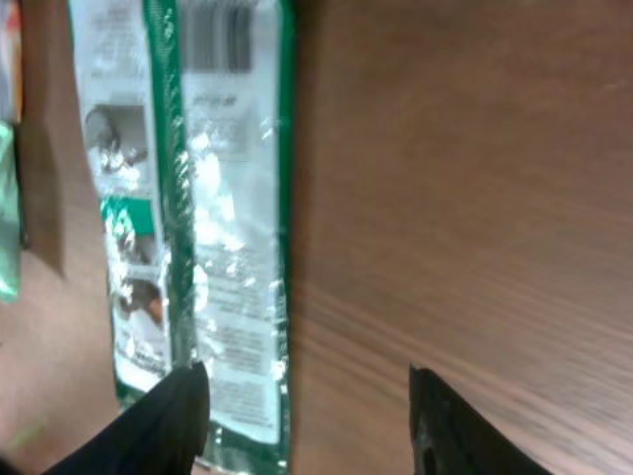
Along the camera's viewing axis, the point at <180, 107> is 19.8 cm out.
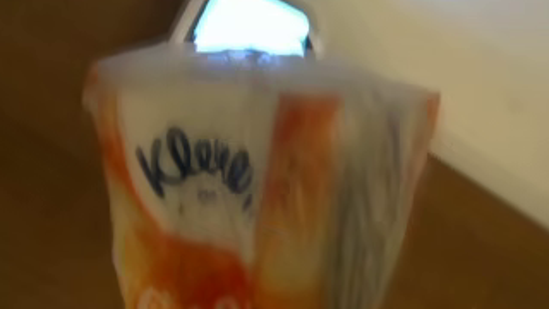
Along the camera's viewing axis, the point at <218, 19> is 34.7 cm out.
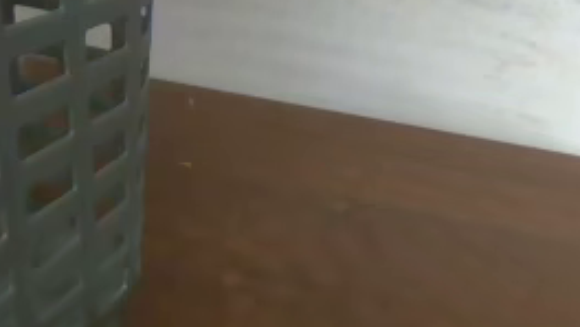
Along the camera's viewing axis, the point at <47, 91> is 24.2 cm out.
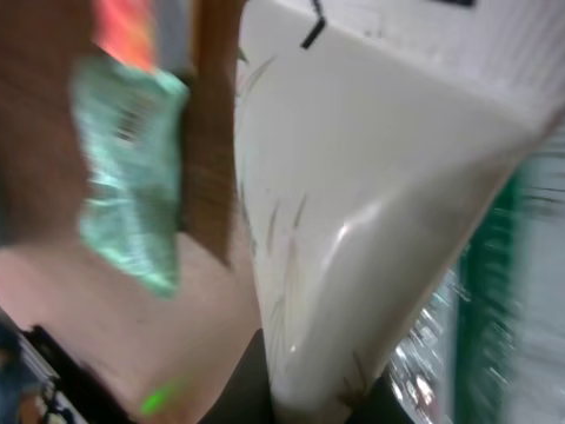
Along the camera's viewing axis, the point at <490, 359> is 12.9 cm out.
